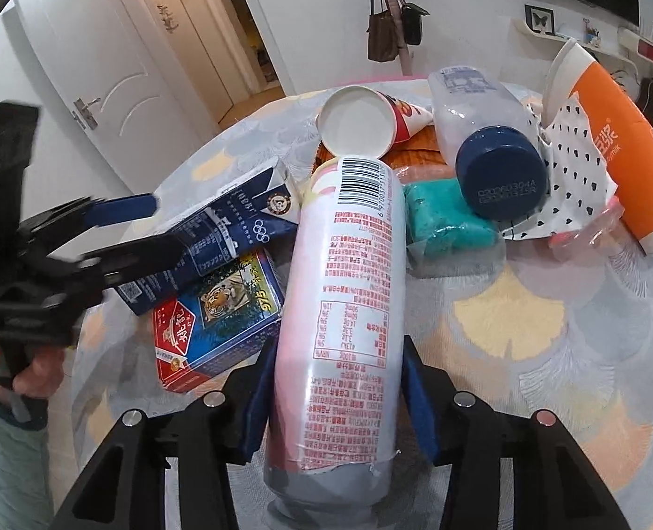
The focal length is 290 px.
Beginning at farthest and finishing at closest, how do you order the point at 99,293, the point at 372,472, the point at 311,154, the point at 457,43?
the point at 457,43 > the point at 311,154 > the point at 99,293 > the point at 372,472

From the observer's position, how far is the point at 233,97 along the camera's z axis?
8.680ft

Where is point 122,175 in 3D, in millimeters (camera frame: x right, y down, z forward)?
(-1063, -472, 1164)

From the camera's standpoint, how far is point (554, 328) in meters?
0.108

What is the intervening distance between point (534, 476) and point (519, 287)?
0.108 m

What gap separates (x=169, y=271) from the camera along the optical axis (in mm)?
143

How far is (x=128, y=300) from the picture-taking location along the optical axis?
0.144 m

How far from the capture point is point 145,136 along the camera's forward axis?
51.57 inches

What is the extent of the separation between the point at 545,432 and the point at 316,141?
0.267 meters

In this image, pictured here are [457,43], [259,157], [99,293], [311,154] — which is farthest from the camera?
[457,43]

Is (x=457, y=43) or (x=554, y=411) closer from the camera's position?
(x=554, y=411)

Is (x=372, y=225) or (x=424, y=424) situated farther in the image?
(x=372, y=225)

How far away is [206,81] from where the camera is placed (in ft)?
7.453

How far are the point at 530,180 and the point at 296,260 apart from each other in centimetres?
10.0

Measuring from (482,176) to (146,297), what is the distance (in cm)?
18.3

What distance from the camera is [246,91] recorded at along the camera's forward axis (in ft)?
8.656

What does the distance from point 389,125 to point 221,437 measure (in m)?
0.168

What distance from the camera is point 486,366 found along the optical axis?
4.45 inches

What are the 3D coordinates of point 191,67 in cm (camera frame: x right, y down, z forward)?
(-129.2, -186.7, 201.1)

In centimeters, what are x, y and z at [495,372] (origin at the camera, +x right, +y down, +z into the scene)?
(7.8, 5.0, 11.0)

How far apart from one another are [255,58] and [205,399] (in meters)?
3.443

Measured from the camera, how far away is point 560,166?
91 mm

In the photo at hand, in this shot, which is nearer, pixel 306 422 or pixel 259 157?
pixel 306 422
